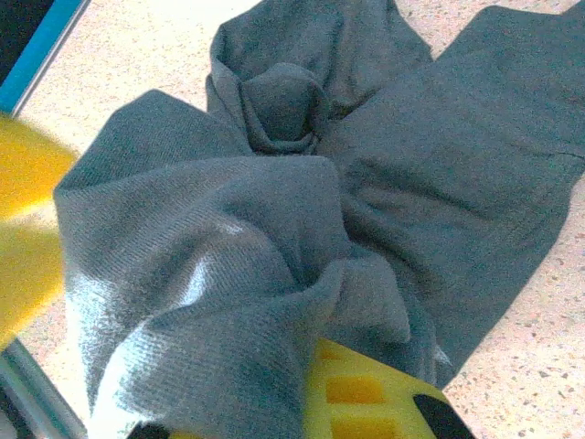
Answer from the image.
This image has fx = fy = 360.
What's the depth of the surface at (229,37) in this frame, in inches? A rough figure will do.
10

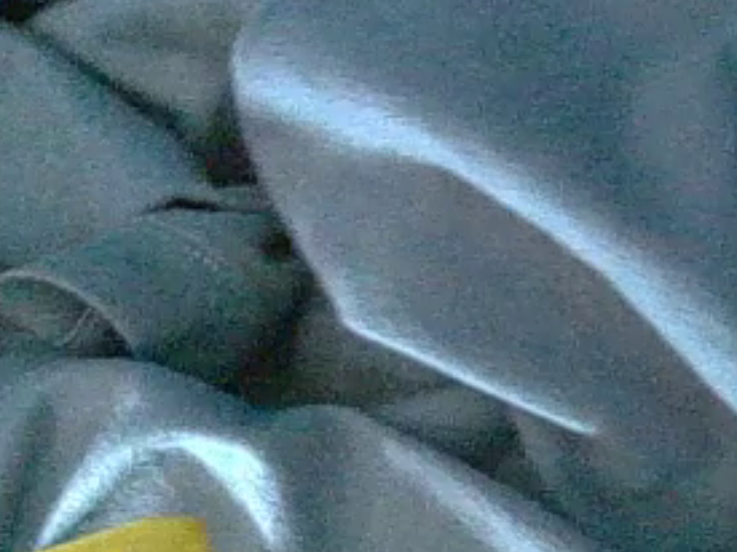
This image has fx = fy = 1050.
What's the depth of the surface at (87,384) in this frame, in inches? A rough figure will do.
9

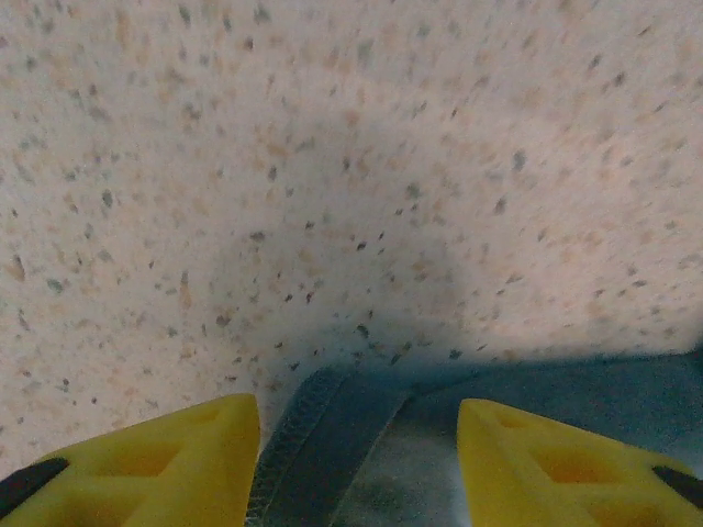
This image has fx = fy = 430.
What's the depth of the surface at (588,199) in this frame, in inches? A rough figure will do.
4

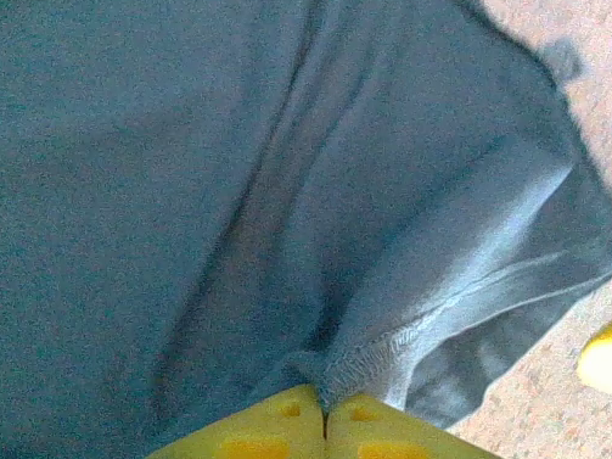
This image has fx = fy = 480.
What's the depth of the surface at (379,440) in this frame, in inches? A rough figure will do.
3

